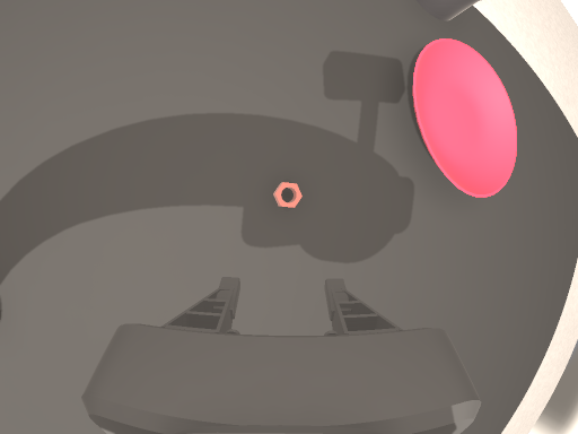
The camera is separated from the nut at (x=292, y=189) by 22.7 cm.
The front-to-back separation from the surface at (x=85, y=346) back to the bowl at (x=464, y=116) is 7.4 cm.
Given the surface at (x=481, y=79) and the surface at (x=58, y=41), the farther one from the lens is the surface at (x=481, y=79).
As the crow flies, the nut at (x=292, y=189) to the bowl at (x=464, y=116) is 22.7 cm.
